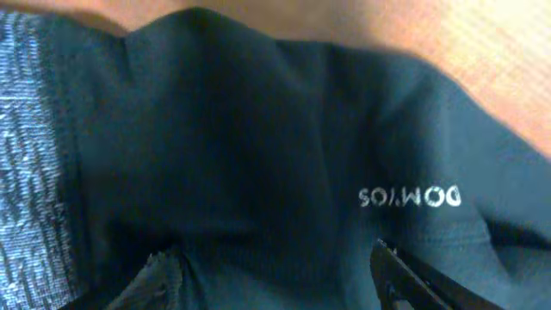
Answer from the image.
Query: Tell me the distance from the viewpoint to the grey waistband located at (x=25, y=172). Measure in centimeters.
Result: Somewhere near 8.4 centimeters.
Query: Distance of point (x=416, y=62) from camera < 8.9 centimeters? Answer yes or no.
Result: no
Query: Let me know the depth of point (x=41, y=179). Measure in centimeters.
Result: I'd estimate 8.6 centimeters.
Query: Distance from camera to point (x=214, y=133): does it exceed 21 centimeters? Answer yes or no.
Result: no
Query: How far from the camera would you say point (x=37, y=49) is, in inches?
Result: It's roughly 3.4 inches from the lens.
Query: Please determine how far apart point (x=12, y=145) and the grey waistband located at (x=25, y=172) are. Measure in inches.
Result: Straight line: 0.3 inches.
